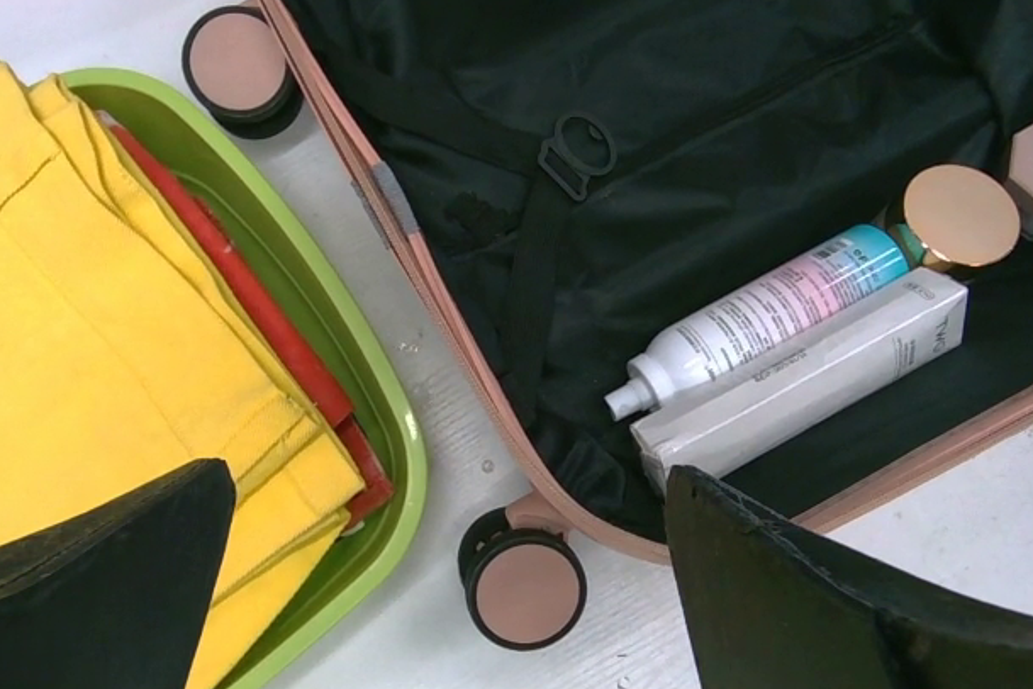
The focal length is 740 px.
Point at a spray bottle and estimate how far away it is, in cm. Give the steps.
Position in the image: (774, 309)
Opposite edges: (608, 402), (899, 245)
Apparent size = √((899 - 608)² + (402 - 245)²) = 331 px
Actual size ≈ 15.8 cm
Distance = focal length · actual size / apparent size = 740 · 15.8 / 331 = 35.3 cm
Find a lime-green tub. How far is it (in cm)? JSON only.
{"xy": [392, 436], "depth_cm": 32.4}
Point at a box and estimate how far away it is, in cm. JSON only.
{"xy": [808, 386], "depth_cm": 32.4}
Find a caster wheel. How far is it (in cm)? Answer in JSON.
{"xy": [524, 589], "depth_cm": 32.7}
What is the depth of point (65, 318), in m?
0.304
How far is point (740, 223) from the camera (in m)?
0.378
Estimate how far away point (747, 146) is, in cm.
38.7
